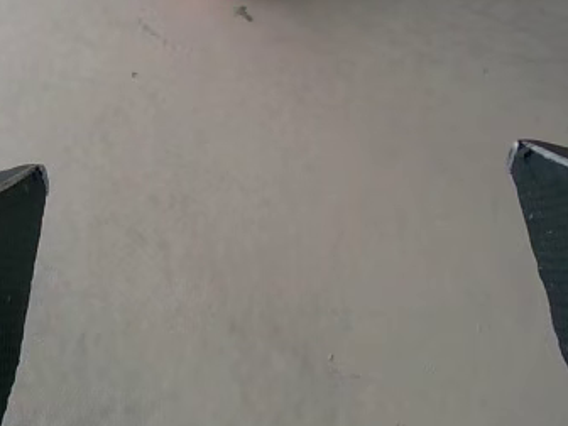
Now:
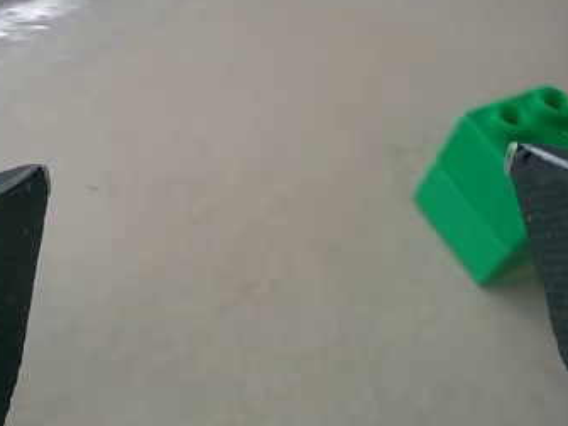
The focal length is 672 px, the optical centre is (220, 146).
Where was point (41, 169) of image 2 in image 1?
on the gripper
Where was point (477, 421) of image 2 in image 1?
out of view
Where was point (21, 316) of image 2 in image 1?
on the gripper
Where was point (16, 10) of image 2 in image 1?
out of view
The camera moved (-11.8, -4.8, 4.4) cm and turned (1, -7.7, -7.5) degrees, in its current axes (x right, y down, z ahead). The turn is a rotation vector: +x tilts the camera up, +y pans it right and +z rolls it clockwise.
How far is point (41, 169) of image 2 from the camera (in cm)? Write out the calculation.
Match in image 1: it moves with the camera, so can't triangulate
Depth ≈ 9.7 cm
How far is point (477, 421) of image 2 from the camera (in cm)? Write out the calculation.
Match in image 1: out of view, so can't triangulate
Depth ≈ 14.7 cm
